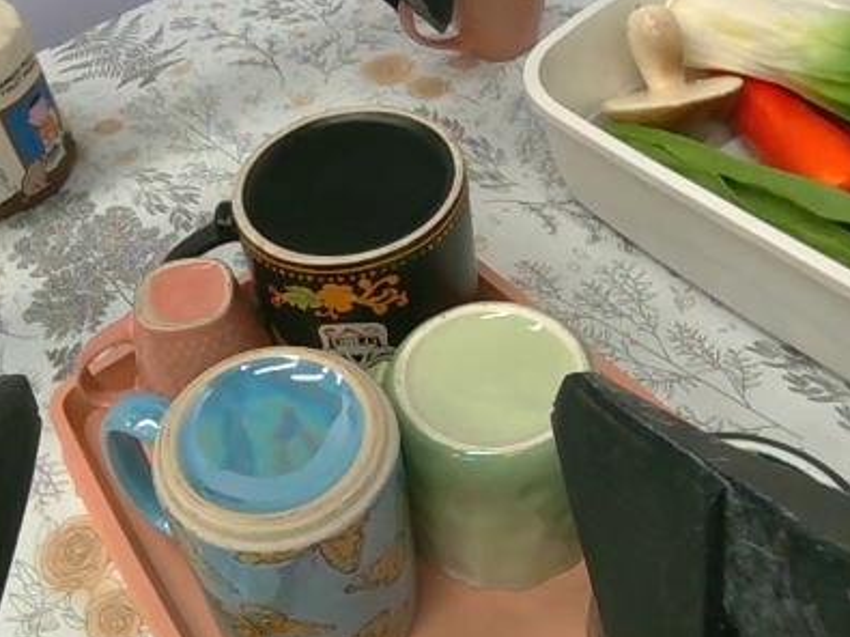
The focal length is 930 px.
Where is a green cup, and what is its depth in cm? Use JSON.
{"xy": [480, 431], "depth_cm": 33.0}
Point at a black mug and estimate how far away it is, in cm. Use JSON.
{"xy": [351, 216], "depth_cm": 38.8}
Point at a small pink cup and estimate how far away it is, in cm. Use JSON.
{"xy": [192, 323], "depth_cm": 38.9}
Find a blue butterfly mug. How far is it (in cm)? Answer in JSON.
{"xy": [282, 506], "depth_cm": 29.0}
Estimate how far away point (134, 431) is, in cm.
34.6
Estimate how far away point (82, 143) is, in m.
0.686
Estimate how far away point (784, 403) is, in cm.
43.6
